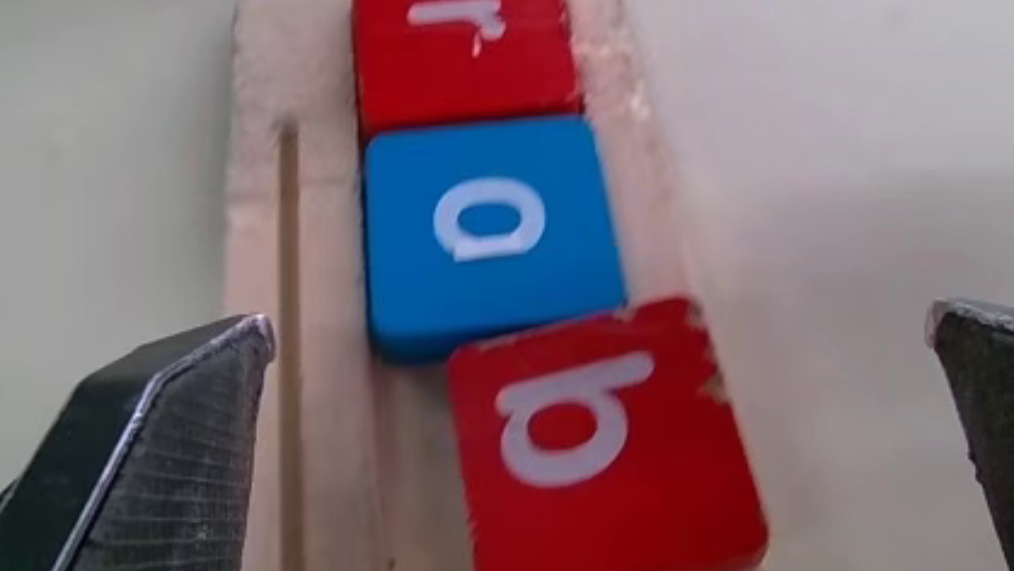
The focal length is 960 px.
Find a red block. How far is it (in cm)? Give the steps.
Position in the image: (603, 448)
Edge pixels: (466, 491), (736, 426)
Size in pixels = sqrt((736 - 466)^2 + (491 - 426)^2) = 278 px
True size: about 3.0 cm
Distance = focal length * true size / size in pixels = 960 * 3.0 / 278 = 10.4 cm
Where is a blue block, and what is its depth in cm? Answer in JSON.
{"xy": [490, 226], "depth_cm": 12.3}
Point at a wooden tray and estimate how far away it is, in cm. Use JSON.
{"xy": [308, 502], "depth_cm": 10.8}
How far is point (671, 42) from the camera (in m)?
0.143
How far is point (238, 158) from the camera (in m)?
0.134
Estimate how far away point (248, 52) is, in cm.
14.5
